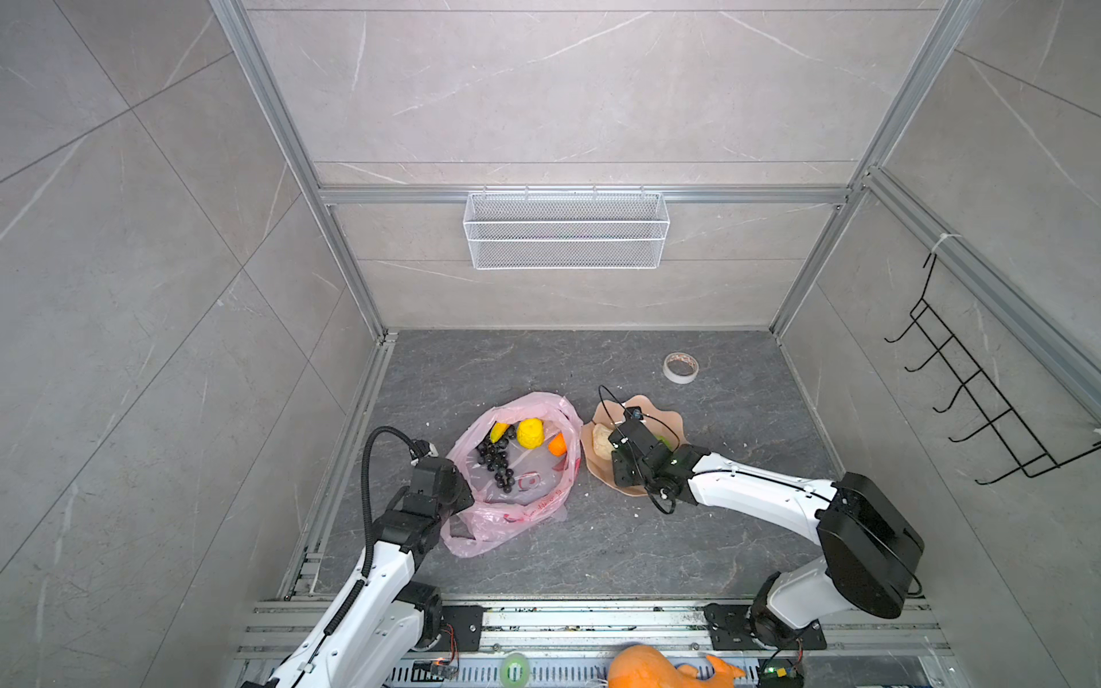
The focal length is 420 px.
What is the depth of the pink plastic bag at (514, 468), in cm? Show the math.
Opposite edges: (507, 541), (520, 396)
Physical size: about 29.9 cm
Size in the image = sqrt((520 - 507)^2 + (541 - 396)^2) = 146 px
Depth = focal length * physical size / size in the image = 420 * 29.9 / 146 = 86.0 cm
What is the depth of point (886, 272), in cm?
86.5
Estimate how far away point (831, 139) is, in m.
0.855
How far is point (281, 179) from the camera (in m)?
0.841
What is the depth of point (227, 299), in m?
0.706
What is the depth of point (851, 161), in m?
0.894
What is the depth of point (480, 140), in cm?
85.3
